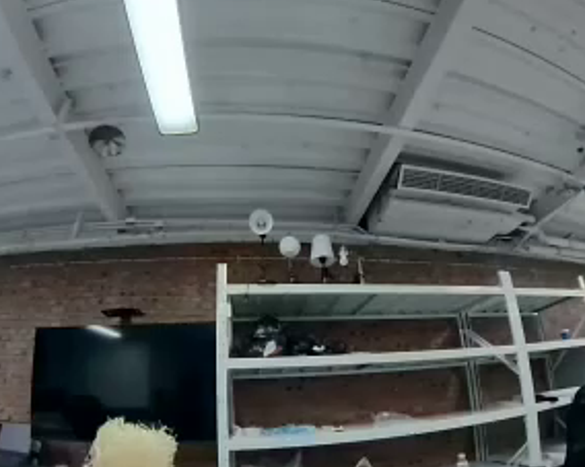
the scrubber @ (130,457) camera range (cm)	12
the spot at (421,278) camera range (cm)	270
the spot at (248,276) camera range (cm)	249
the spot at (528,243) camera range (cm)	287
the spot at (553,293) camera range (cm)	209
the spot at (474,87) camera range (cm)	184
